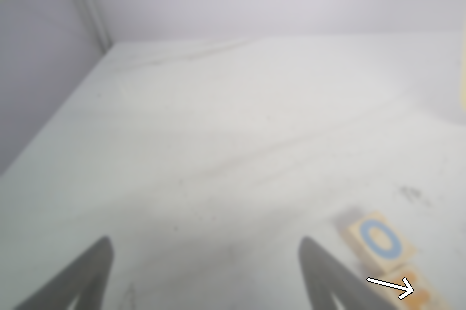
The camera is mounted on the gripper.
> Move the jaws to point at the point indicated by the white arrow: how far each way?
0.122 m to the right, 0.035 m down
